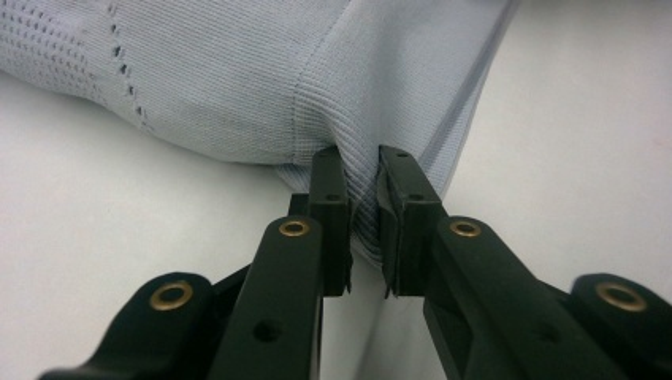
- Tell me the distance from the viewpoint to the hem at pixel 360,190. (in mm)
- About 94 mm.
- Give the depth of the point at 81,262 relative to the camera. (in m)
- About 0.117 m.
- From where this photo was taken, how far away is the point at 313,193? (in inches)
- About 3.1 in.
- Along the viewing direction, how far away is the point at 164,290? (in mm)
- About 61 mm.
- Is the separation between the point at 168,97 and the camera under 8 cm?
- Nope.
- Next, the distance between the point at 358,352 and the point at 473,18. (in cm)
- About 14.7 cm.
